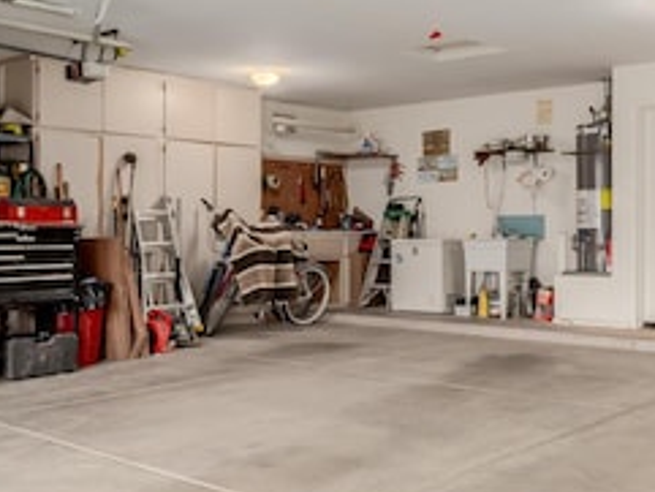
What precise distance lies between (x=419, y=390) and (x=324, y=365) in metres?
1.22

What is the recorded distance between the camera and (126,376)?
6219mm

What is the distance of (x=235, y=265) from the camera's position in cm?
816

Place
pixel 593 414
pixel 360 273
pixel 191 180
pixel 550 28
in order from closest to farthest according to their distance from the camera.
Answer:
pixel 593 414 < pixel 550 28 < pixel 191 180 < pixel 360 273

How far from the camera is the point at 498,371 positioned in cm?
585

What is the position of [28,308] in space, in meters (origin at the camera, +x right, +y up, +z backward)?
(-2.15, -0.46, -6.45)

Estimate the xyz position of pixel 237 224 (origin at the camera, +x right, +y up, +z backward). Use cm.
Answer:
(-83, 22, -832)

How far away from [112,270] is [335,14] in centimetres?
287

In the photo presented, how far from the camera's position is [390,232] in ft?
33.1

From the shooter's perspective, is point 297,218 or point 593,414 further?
point 297,218

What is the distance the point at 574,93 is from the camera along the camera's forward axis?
8.57 metres

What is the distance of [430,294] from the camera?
9.24 metres

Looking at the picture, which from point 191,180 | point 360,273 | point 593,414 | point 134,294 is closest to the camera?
point 593,414

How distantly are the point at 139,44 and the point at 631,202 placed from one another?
15.5 feet

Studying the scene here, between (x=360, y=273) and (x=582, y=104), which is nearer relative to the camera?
(x=582, y=104)

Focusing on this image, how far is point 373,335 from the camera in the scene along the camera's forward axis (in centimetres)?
797

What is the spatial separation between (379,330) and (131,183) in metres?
2.83

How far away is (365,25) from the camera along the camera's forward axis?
6298mm

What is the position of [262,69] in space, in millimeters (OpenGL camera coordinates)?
(-584, 1744, -8158)

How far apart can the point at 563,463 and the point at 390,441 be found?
898 millimetres

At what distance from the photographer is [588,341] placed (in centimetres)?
710

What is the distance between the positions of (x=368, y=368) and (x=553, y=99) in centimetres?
433

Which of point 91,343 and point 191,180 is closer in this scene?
point 91,343
